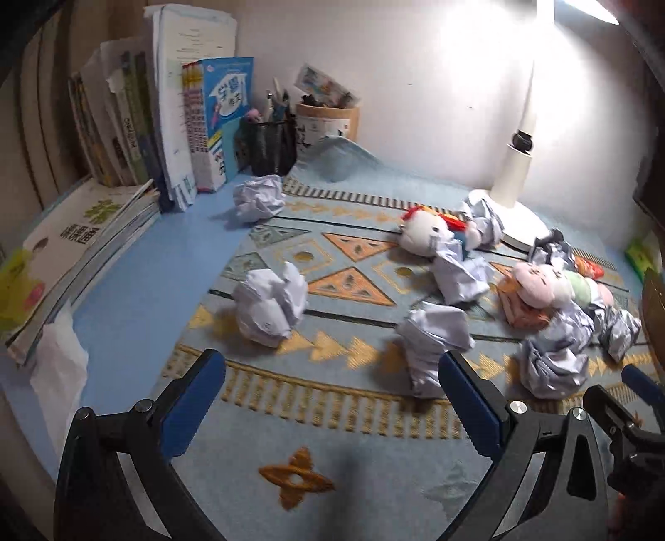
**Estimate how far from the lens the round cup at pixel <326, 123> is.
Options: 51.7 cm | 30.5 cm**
30.5 cm

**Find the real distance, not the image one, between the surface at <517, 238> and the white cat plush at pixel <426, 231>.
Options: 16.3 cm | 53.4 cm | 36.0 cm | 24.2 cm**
16.3 cm

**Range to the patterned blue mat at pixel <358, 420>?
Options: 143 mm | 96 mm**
143 mm

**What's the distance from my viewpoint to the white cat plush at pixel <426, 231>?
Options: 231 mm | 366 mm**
231 mm

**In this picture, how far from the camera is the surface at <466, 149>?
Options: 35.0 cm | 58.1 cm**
35.0 cm

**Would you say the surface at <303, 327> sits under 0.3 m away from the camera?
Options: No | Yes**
Yes

